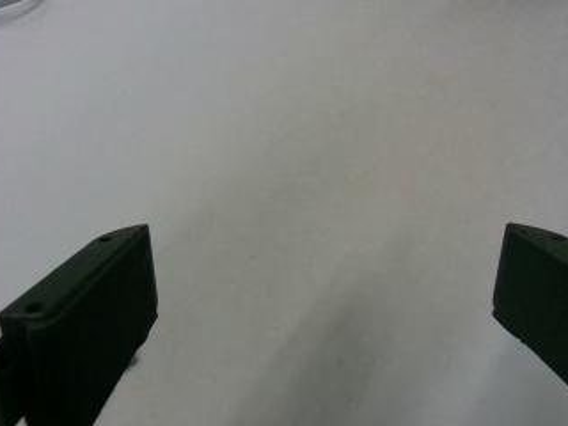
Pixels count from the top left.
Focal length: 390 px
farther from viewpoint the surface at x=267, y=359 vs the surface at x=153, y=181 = the surface at x=153, y=181
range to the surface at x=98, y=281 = 7cm
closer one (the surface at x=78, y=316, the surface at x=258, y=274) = the surface at x=78, y=316
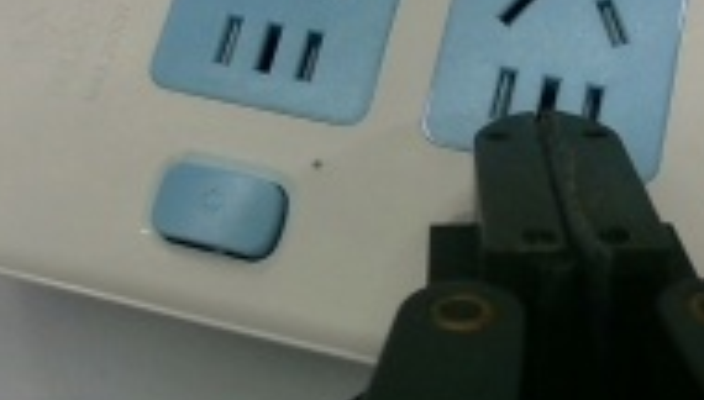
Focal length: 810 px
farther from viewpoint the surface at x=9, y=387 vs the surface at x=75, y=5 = the surface at x=9, y=387
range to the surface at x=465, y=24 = 12cm
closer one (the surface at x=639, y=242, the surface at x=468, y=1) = the surface at x=639, y=242
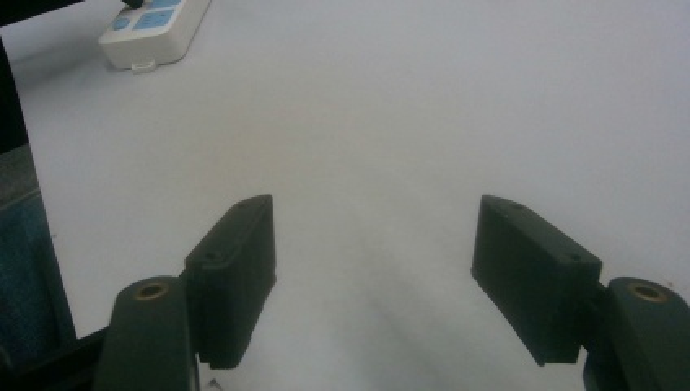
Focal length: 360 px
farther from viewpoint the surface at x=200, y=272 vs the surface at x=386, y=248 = the surface at x=386, y=248
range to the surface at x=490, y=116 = 24cm
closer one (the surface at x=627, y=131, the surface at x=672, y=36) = the surface at x=627, y=131
